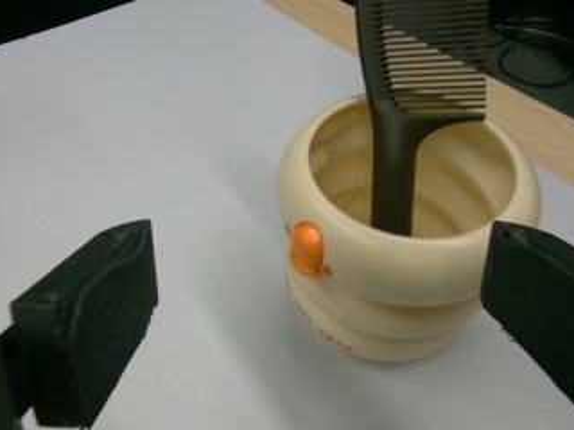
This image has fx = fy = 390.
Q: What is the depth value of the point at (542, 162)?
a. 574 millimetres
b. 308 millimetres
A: b.
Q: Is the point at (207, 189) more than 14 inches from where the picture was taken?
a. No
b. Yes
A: a.
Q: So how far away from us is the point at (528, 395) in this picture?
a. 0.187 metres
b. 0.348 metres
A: a.
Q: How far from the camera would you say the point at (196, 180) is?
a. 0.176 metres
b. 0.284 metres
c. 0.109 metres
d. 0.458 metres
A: b.
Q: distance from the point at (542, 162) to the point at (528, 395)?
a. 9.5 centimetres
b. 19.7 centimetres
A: b.
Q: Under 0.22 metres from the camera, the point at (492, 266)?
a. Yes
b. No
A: a.
